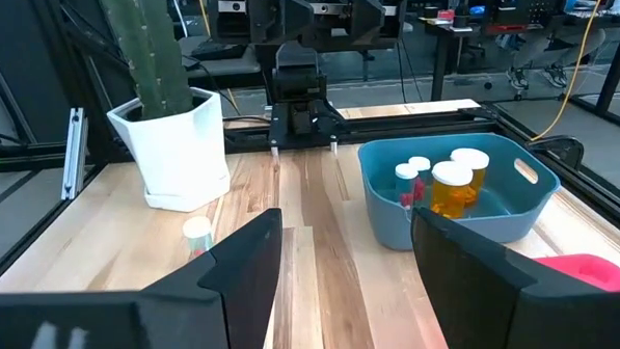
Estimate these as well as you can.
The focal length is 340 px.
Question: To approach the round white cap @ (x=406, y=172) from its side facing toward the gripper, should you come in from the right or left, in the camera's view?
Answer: left

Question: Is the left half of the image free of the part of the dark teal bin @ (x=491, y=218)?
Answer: yes

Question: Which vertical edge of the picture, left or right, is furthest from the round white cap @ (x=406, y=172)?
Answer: left

